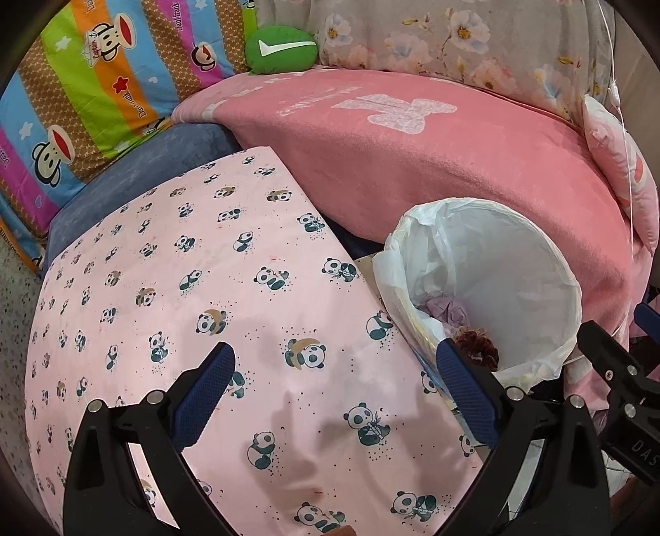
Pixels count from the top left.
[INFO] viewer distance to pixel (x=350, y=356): 0.20 meters.
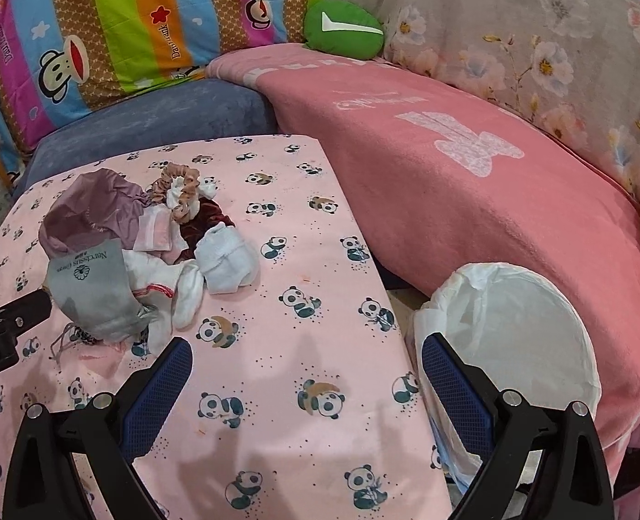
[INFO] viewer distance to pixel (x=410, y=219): 0.45 meters.
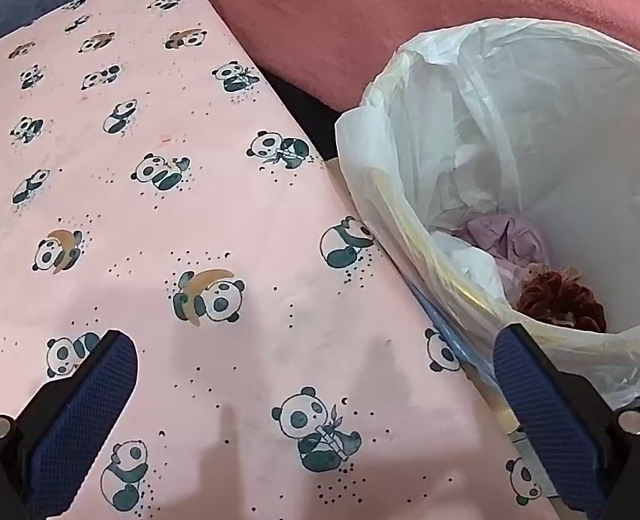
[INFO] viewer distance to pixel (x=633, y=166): 0.29 meters.
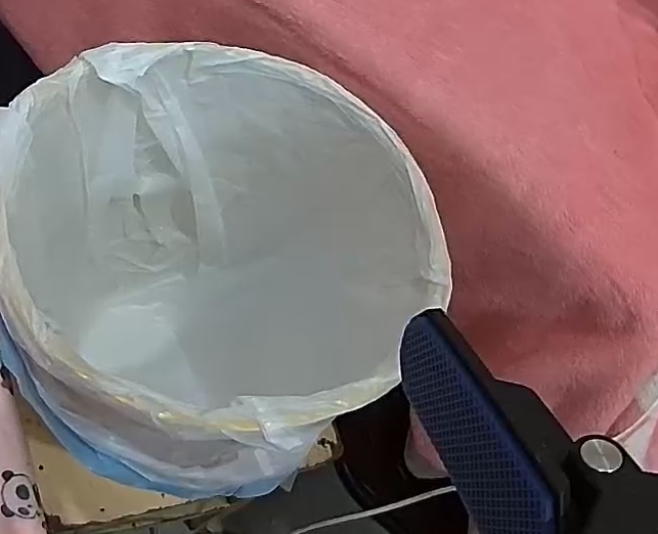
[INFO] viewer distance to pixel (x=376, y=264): 0.40 meters.
